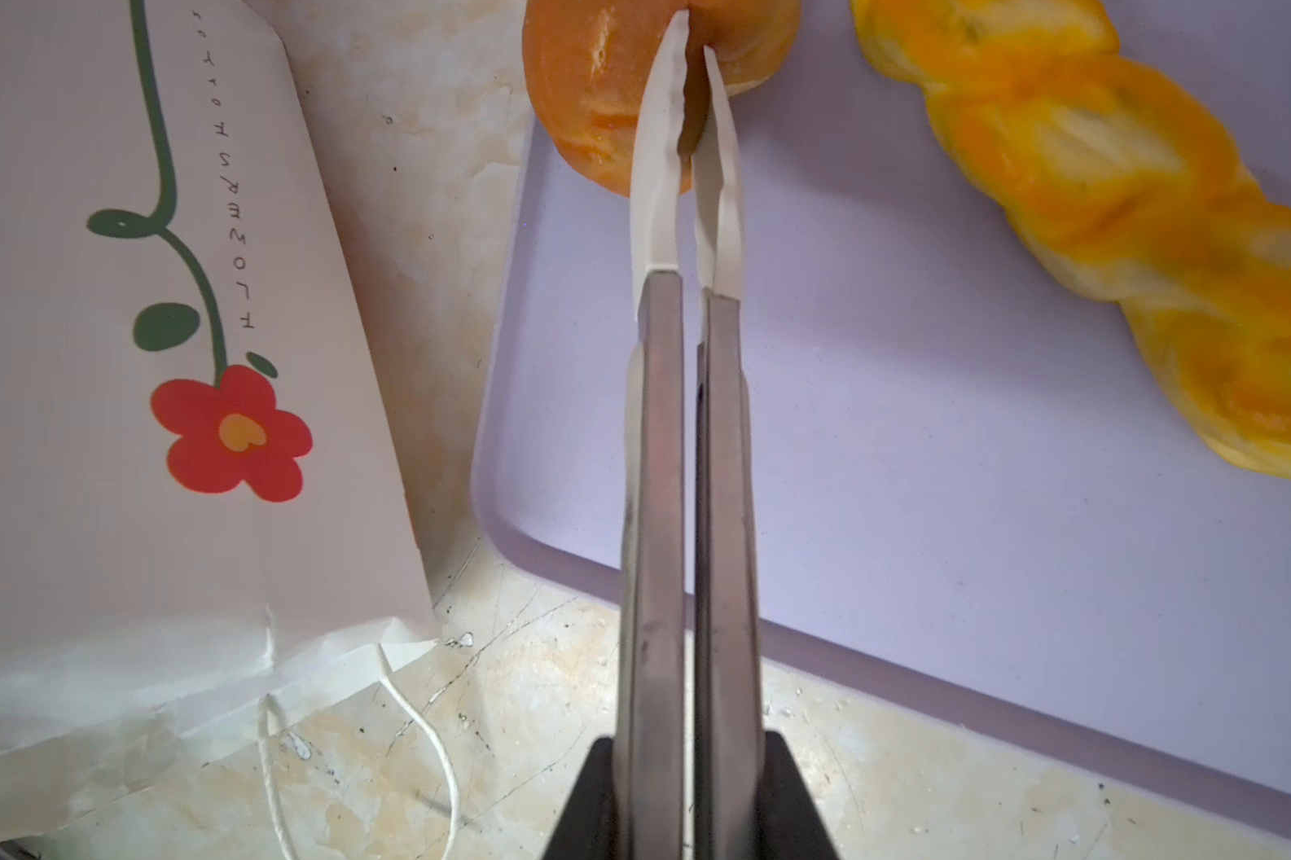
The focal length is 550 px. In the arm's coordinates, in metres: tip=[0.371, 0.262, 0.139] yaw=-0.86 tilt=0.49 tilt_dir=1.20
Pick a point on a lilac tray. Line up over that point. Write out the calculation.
Lilac tray: pixel (1181, 620)
Where the gripper would land: (667, 774)
Offset right in the picture: about 0.143 m
Offset up in the picture: about -0.002 m
Picture right, in the arm's axes = (cos(yaw), sin(yaw)) = (cos(-0.86), sin(-0.86)) = (0.652, -0.758)
Picture up, in the arm's axes = (-sin(yaw), cos(yaw)) = (0.758, 0.652)
Move = offset right * picture right + offset up * picture up = 0.143 * (0.652, -0.758) + (-0.002) * (0.758, 0.652) = (0.092, -0.110) m
Goal = tip + move = (0.371, 0.262) + (0.092, -0.110) = (0.463, 0.152) m
Distance to move = sqrt(0.092^2 + (-0.110)^2) = 0.143 m
Already lined up (within 0.02 m)? 0.143 >= 0.02, so no
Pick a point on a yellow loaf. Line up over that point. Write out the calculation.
Yellow loaf: pixel (1246, 287)
Where the gripper would land: (667, 774)
Offset right in the picture: about 0.139 m
Offset up in the picture: about 0.093 m
Picture right, in the arm's axes = (cos(yaw), sin(yaw)) = (cos(-0.86), sin(-0.86)) = (0.652, -0.758)
Picture up, in the arm's axes = (-sin(yaw), cos(yaw)) = (0.758, 0.652)
Move = offset right * picture right + offset up * picture up = 0.139 * (0.652, -0.758) + 0.093 * (0.758, 0.652) = (0.161, -0.045) m
Goal = tip + move = (0.371, 0.262) + (0.161, -0.045) = (0.532, 0.217) m
Distance to move = sqrt(0.161^2 + (-0.045)^2) = 0.167 m
Already lined up (within 0.02 m)? 0.167 >= 0.02, so no
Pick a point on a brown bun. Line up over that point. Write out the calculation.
Brown bun: pixel (590, 26)
Where the gripper would land: (667, 774)
Offset right in the picture: about -0.039 m
Offset up in the picture: about 0.167 m
Picture right, in the arm's axes = (cos(yaw), sin(yaw)) = (cos(-0.86), sin(-0.86)) = (0.652, -0.758)
Picture up, in the arm's axes = (-sin(yaw), cos(yaw)) = (0.758, 0.652)
Move = offset right * picture right + offset up * picture up = -0.039 * (0.652, -0.758) + 0.167 * (0.758, 0.652) = (0.101, 0.138) m
Goal = tip + move = (0.371, 0.262) + (0.101, 0.138) = (0.472, 0.400) m
Distance to move = sqrt(0.101^2 + 0.138^2) = 0.171 m
Already lined up (within 0.02 m)? 0.171 >= 0.02, so no
